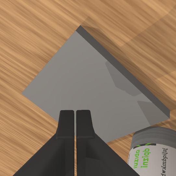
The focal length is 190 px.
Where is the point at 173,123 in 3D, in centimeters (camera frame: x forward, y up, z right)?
(13.5, -2.4, 5.9)

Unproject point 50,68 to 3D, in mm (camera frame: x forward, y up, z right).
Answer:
(128, 13, -25)

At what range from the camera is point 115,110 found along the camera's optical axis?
0.133 m

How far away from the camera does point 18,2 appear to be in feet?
0.368

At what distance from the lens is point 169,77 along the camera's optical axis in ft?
0.371

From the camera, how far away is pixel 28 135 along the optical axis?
0.705ft

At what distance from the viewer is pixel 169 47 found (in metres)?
0.102

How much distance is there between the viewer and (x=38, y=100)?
0.504 ft

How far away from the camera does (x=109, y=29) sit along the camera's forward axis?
106 mm

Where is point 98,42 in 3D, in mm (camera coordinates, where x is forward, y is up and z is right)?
(113, 26, 6)

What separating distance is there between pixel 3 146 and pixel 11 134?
4.6 cm

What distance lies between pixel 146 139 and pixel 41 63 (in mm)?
91

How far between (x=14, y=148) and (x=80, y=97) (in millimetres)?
163

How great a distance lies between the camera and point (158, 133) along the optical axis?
0.449 ft

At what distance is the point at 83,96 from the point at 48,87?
0.091ft

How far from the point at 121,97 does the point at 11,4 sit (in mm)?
88

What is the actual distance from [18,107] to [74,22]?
4.34 inches

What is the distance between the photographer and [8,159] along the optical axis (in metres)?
0.283

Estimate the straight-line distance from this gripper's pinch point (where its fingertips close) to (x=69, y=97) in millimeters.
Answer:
32
